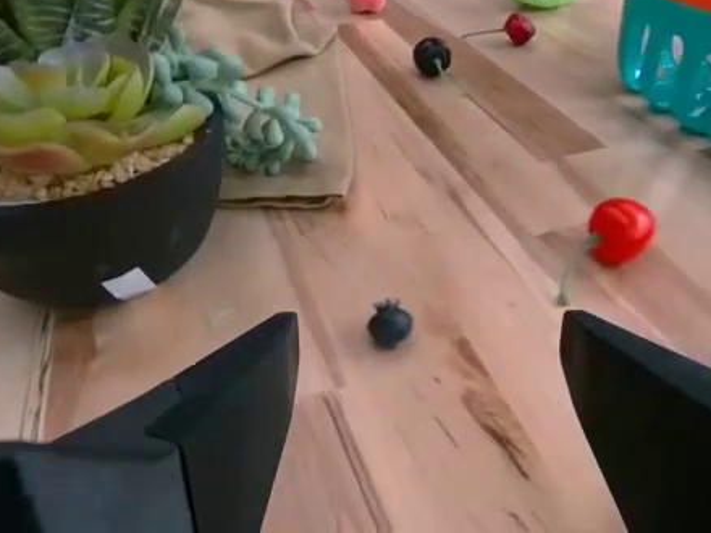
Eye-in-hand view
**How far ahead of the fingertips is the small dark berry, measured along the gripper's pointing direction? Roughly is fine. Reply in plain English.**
To be level with the small dark berry, the gripper must still advance 58 mm.

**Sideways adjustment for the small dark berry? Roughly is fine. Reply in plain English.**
Relative to the jaws, the side-to-side position of the small dark berry is 9 mm to the left.

